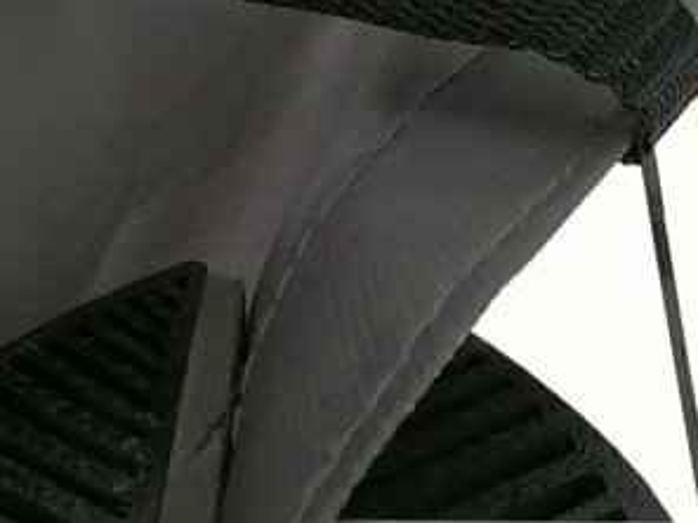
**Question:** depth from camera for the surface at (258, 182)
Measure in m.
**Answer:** Maybe 0.212 m.

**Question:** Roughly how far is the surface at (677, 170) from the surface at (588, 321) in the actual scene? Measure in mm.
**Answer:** About 139 mm, straight-line.

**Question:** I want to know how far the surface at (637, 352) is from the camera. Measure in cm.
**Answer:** About 55.3 cm from the camera.

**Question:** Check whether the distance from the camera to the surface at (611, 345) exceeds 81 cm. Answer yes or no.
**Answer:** No.

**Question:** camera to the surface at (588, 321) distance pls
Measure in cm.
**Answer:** Its depth is about 52.6 cm.

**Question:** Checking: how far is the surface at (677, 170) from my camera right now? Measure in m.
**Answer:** 0.596 m.

